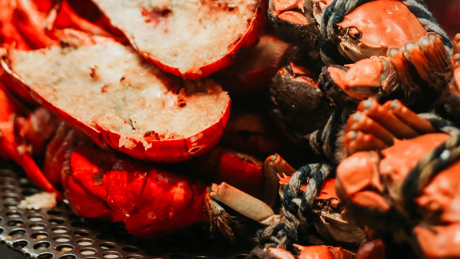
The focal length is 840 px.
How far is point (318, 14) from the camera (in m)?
0.327
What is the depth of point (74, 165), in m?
0.353
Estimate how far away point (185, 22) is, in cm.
37.4
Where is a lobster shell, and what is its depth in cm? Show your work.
Pixel: (105, 131)
Endpoints: (0, 61), (218, 138)
Apparent size = √((218 − 0)² + (138 − 61)²) = 231 px
True size ≈ 9.4 cm
Depth = focal length × true size / apparent size = 840 × 9.4 / 231 = 34.2 cm
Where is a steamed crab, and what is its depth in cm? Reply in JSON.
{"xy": [447, 224], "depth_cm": 26.7}
